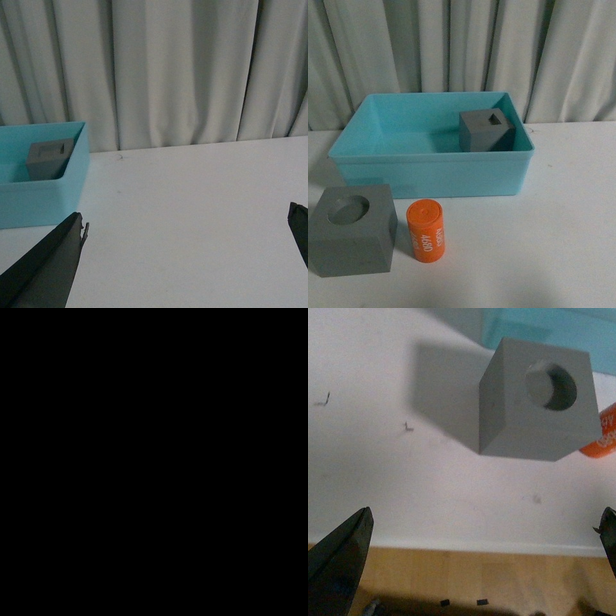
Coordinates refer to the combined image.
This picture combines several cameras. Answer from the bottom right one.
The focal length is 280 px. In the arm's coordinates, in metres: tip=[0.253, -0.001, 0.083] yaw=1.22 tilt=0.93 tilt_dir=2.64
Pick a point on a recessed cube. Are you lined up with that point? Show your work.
Recessed cube: pixel (537, 402)
Spot straight below the gripper: (424, 545)
Gap right in the image ≈ 0.088 m
Gap up in the image ≈ 0.121 m
Image right, in the arm's axes = (cos(yaw), sin(yaw)) = (cos(1.22), sin(1.22)) = (0.344, 0.939)
Image up, in the arm's axes = (-sin(yaw), cos(yaw)) = (-0.939, 0.344)
Move = gap right · image right + gap up · image up = 0.088 · (0.344, 0.939) + 0.121 · (-0.939, 0.344) = (-0.083, 0.124) m
New position = tip + move = (0.253, -0.001) + (-0.083, 0.124) = (0.170, 0.123) m
Distance to move = √((-0.083)² + 0.124²) = 0.149 m
Lined up (within 0.02 m)? 0.149 ≥ 0.02, so no
